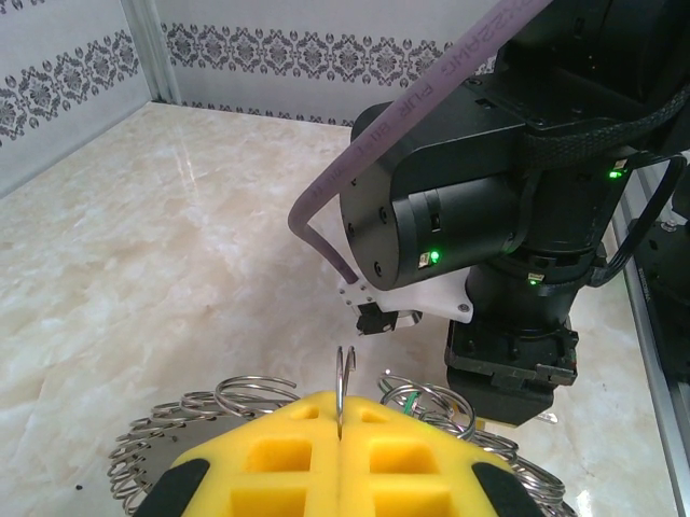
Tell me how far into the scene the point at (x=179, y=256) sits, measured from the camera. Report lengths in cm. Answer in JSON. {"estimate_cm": 43.5}
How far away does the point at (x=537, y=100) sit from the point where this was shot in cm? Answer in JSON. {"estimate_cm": 15.3}
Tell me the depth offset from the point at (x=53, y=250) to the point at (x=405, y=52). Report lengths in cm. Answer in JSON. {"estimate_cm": 17.3}
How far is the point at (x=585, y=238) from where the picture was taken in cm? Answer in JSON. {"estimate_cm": 17.7}
